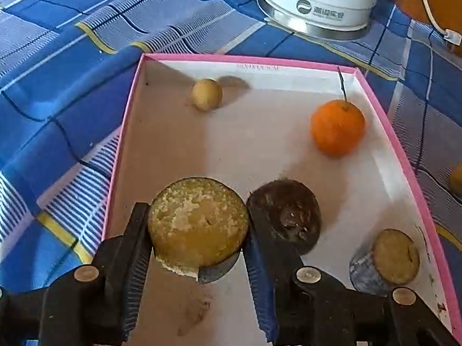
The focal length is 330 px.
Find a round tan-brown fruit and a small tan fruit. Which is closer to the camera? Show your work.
Round tan-brown fruit: at (196, 217), depth ≈ 9.8 cm
Small tan fruit: at (205, 91), depth ≈ 23.9 cm
Depths: 9.8 < 23.9
Answer: round tan-brown fruit
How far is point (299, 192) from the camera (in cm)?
17.3
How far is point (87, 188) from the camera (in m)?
0.194
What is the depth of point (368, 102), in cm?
23.4
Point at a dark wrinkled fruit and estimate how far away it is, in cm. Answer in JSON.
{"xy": [290, 205], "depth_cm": 16.7}
